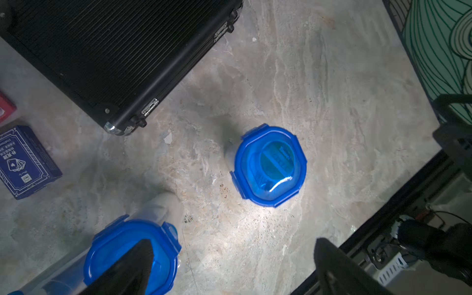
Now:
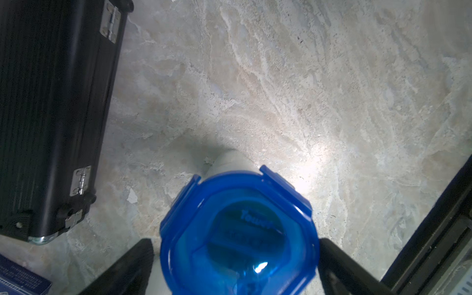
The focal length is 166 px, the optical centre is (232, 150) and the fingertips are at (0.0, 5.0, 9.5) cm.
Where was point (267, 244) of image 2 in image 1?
[285, 166]
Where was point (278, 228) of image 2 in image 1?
[292, 162]
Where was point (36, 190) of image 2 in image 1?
[132, 95]
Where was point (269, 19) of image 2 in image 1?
[299, 80]
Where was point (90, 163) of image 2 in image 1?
[159, 99]
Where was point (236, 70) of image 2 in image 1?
[271, 96]
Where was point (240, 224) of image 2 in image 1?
[278, 151]
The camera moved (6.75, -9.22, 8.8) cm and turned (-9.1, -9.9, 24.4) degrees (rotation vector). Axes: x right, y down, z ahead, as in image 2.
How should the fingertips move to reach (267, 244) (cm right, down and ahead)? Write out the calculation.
Match in image 1: (285, 166)
Lens distortion: small
Corrected for the turn = (285, 166) rotated by (9.1, 9.9, -24.4) degrees = (315, 109)
Shift in y = 109 − 244 = -135 px
Pixels from centre = 109 − 150 = -41 px
Depth = (focal length × move down − pixels from centre × move ahead) ÷ shift = (166 × (-9.22) − (-41) × 8.8) ÷ (-135) = (-1530.52 − (-360.8)) ÷ (-135) = -1169.72 ÷ (-135) = 8.7 cm
Right of the camera ≈ 1.8 cm
Down from the camera ≈ 4.6 cm
Offset = (right, down, depth) − fingertips = (1.8, 4.6, 8.7) − (0.0, 5.0, 9.5) = (1.8, -0.4, -0.8) cm
Would the fingertips close on that exact spot? yes
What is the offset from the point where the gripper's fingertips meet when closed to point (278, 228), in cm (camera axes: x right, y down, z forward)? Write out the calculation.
Match in image 1: (292, 162)
Lens distortion: small
Corrected for the turn = (292, 162) rotated by (9.1, 9.9, -24.4) degrees = (321, 101)
Shift in y = 101 − 228 = -127 px
Pixels from centre = 101 − 150 = -49 px
Depth = (focal length × move down − pixels from centre × move ahead) ÷ shift = (166 × (-9.22) − (-49) × 8.8) ÷ (-127) = (-1530.52 − (-431.2)) ÷ (-127) = -1099.32 ÷ (-127) = 8.7 cm
Right of the camera ≈ 2.4 cm
Down from the camera ≈ 3.8 cm
Offset = (right, down, depth) − fingertips = (2.4, 3.8, 8.7) − (0.0, 5.0, 9.5) = (2.4, -1.2, -0.8) cm
Would the fingertips close on that exact spot? maybe
